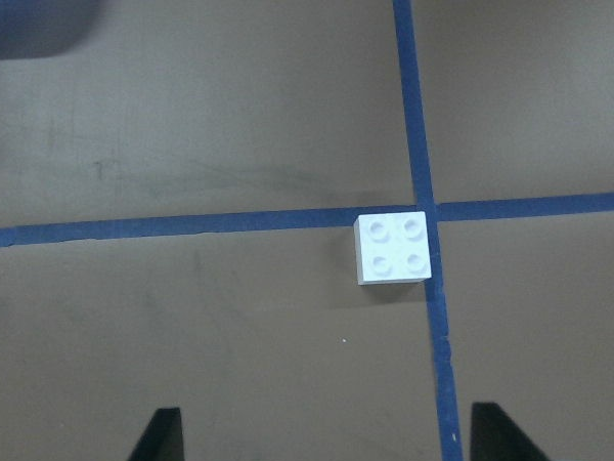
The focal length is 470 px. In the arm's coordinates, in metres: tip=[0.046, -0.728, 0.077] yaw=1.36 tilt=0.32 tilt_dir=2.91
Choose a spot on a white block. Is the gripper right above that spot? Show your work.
White block: at (392, 250)
Where the gripper would land: (313, 400)
Error right in the picture ≈ 0.037 m
Error up in the picture ≈ 0.069 m
Picture right, in the arm's axes = (cos(yaw), sin(yaw)) = (cos(1.36), sin(1.36)) = (0.209, 0.978)
Picture up, in the arm's axes = (-sin(yaw), cos(yaw)) = (-0.978, 0.209)
Move = error right × picture right + error up × picture up = 0.037 × (0.209, 0.978) + 0.069 × (-0.978, 0.209) = (-0.060, 0.051) m
Goal = tip + move = (0.046, -0.728) + (-0.060, 0.051) = (-0.014, -0.677) m
Distance to move = √((-0.060)² + 0.051²) = 0.079 m
Lined up (within 0.02 m)? 0.079 ≥ 0.02, so no
